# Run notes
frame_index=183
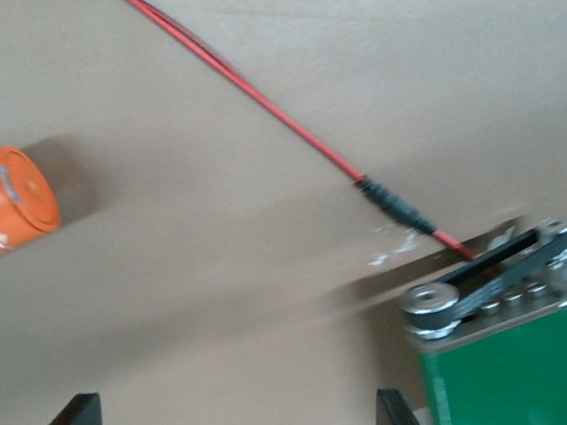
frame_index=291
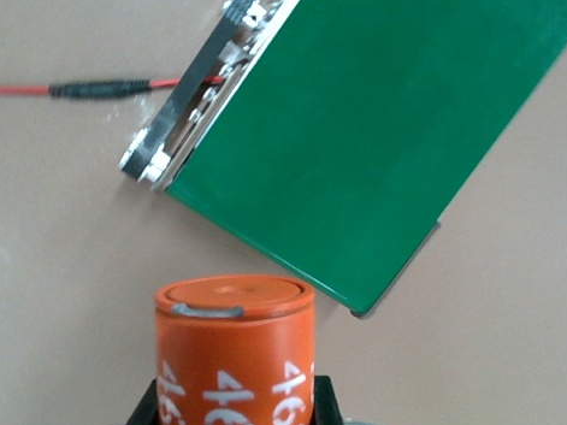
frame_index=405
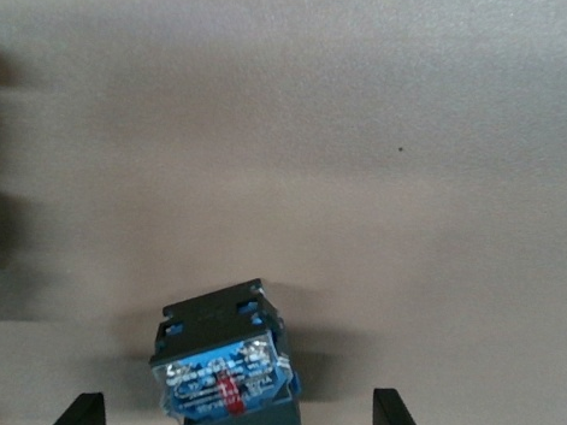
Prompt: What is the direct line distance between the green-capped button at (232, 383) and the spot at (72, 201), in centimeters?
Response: 6.7 cm

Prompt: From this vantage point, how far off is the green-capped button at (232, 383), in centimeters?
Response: 12.5 cm

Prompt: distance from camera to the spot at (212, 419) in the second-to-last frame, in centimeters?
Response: 11.0 cm

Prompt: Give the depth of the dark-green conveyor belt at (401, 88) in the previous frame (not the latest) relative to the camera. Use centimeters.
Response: 26.9 cm

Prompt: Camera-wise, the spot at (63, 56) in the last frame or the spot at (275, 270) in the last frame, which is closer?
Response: the spot at (63, 56) in the last frame

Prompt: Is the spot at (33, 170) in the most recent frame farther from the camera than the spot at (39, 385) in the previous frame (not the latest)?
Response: nope

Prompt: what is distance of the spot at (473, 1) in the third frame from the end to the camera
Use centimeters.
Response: 26.9 cm

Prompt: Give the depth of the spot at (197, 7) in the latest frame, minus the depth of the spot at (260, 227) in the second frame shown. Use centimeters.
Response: -15.8 cm

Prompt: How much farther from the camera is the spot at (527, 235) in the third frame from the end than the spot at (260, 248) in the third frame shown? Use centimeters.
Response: 14.6 cm

